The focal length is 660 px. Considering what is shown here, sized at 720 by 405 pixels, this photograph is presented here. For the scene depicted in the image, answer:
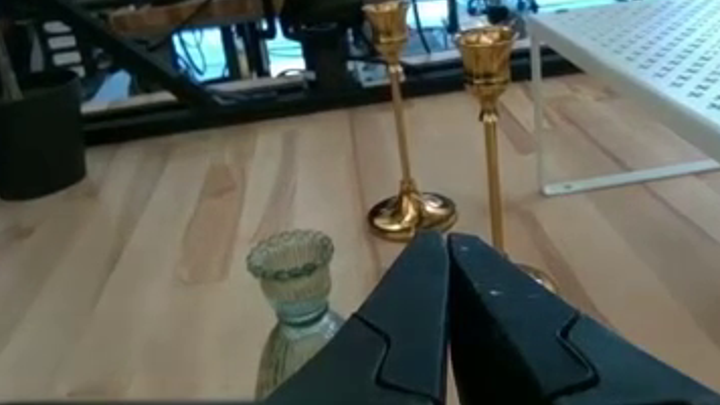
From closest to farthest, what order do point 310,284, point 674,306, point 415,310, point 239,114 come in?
1. point 415,310
2. point 310,284
3. point 674,306
4. point 239,114

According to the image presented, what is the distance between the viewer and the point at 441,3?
361.8 centimetres

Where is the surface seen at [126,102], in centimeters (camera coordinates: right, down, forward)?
(-28.6, -12.4, 81.8)

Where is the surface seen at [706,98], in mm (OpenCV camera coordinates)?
(144, -43, 262)

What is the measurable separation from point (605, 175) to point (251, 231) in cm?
28.0

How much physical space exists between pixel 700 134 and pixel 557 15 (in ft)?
0.722

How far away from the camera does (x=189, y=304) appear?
1.417ft

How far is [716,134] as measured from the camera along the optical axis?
233 millimetres

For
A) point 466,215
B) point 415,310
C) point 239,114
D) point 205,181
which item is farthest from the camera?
point 239,114

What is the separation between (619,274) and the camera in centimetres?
39.2

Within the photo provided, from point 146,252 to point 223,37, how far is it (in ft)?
4.528

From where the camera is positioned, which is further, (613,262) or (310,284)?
(613,262)

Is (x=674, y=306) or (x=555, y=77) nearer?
(x=674, y=306)

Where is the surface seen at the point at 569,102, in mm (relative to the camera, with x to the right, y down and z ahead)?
(222, -106, 679)

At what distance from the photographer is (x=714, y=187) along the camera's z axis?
46.8 cm

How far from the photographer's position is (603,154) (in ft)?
1.790

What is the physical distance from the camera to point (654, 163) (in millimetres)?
520

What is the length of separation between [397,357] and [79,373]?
36.4 cm

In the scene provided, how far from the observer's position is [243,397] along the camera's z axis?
34.6 centimetres

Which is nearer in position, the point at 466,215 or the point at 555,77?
the point at 466,215

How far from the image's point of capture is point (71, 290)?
469 millimetres

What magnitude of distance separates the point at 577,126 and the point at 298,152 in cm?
27.0

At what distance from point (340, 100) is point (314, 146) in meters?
0.112
